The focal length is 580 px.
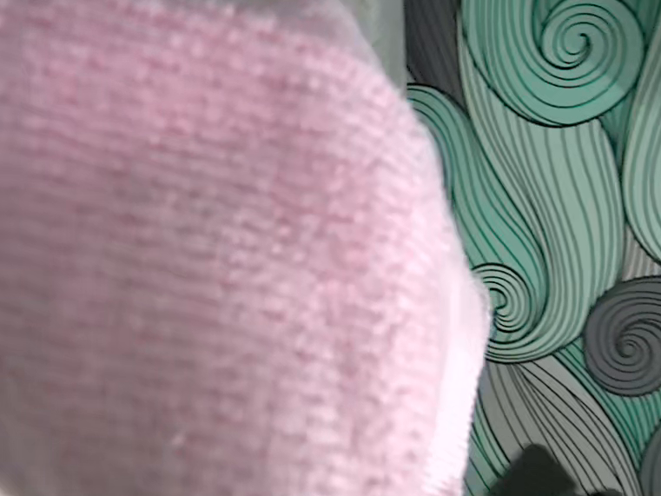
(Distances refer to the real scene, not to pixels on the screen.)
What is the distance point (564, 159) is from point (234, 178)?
2.321 feet

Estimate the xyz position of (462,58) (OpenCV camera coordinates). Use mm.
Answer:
(161, -221, 736)

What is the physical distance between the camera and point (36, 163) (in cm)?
5.7

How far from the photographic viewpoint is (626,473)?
71.3 centimetres

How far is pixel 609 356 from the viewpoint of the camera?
0.707 m

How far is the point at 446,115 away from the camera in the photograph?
0.752 metres

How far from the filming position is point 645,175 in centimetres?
66.9

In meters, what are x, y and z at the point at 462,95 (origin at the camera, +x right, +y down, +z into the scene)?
(0.162, -0.180, 0.742)

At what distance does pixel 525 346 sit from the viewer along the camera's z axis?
74.5cm

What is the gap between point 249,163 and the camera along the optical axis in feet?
0.201

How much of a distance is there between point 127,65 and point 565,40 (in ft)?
2.366

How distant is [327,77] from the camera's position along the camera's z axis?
0.063 meters

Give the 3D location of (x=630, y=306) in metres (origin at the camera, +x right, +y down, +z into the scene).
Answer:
(0.339, 0.062, 0.692)

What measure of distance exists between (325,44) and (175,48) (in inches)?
0.63

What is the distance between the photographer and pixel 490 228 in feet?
2.450
